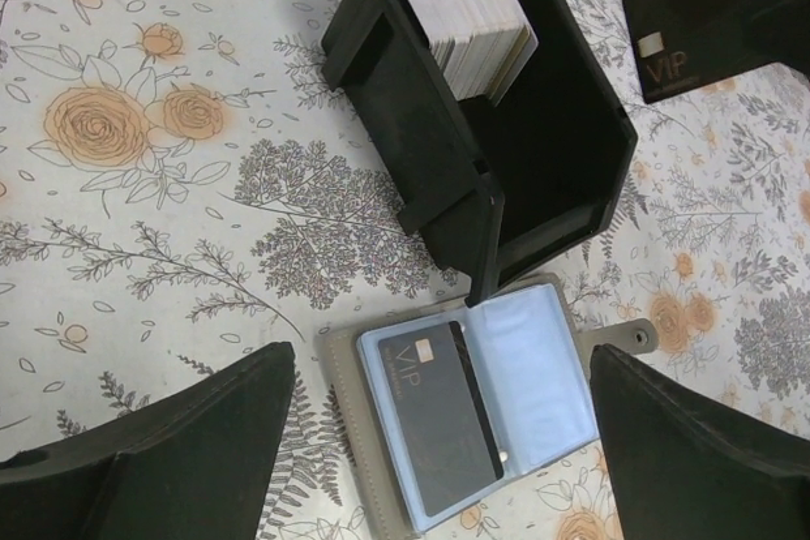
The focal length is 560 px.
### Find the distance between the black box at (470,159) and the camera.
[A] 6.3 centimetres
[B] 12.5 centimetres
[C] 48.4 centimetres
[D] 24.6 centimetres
D

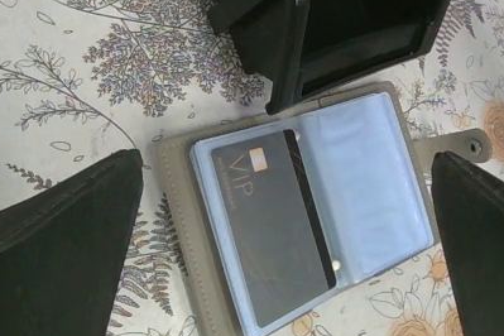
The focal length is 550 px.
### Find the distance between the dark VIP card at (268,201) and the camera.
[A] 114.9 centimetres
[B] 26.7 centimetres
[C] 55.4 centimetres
B

